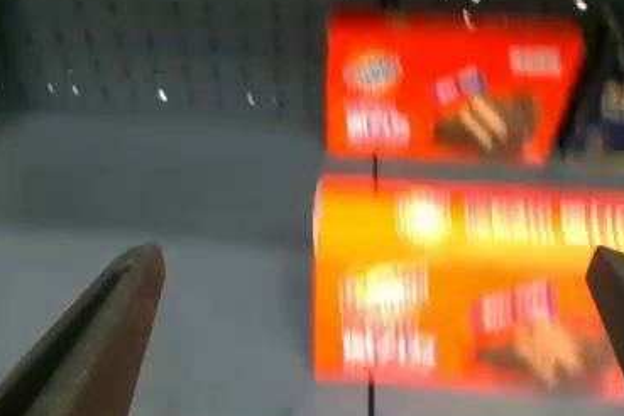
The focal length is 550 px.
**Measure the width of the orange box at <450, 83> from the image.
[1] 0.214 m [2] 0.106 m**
[2]

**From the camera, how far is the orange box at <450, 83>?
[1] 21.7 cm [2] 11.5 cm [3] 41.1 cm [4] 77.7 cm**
[3]

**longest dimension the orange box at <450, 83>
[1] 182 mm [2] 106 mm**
[1]

